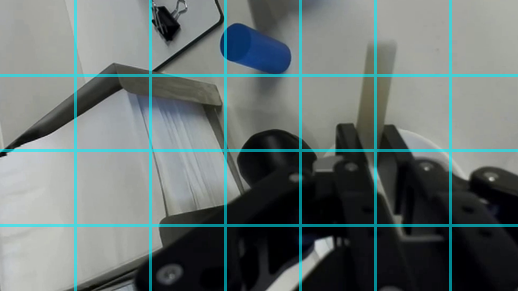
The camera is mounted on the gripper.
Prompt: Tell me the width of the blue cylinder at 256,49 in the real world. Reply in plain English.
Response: 29 millimeters or so.

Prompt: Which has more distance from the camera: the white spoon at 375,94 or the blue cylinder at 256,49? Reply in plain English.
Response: The blue cylinder, I'd say.

